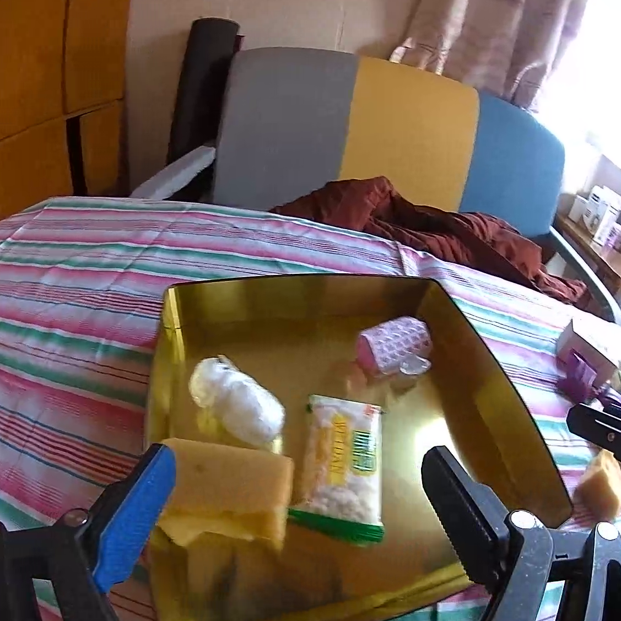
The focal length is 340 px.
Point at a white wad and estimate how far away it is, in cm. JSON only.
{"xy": [239, 402], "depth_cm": 22.4}
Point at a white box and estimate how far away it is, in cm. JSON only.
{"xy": [587, 347], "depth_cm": 33.9}
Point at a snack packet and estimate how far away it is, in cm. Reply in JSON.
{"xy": [347, 463], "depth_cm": 21.0}
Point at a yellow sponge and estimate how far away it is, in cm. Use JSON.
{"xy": [234, 490], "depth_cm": 16.2}
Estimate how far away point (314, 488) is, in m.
0.20
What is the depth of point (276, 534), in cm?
17.6
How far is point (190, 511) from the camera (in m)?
0.15
